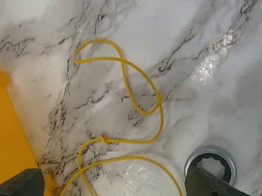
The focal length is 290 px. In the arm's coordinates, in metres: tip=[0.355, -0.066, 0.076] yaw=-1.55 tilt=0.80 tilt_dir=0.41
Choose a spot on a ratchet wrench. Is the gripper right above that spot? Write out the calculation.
Ratchet wrench: pixel (212, 159)
Spot straight below the gripper: (148, 153)
Offset right in the image ≈ 0.044 m
Offset up in the image ≈ 0.000 m
Image right, in the arm's axes = (cos(yaw), sin(yaw)) = (cos(-1.55), sin(-1.55)) = (0.021, -1.000)
Image up, in the arm's axes = (-sin(yaw), cos(yaw)) = (1.000, 0.021)
Move = offset right * image right + offset up * image up = 0.044 * (0.021, -1.000) + 0.000 * (1.000, 0.021) = (0.001, -0.044) m
Goal = tip + move = (0.355, -0.066) + (0.001, -0.044) = (0.356, -0.110) m
Length of the move = sqrt(0.001^2 + (-0.044)^2) = 0.044 m
Lined up (within 0.02 m)? 0.044 >= 0.02, so no
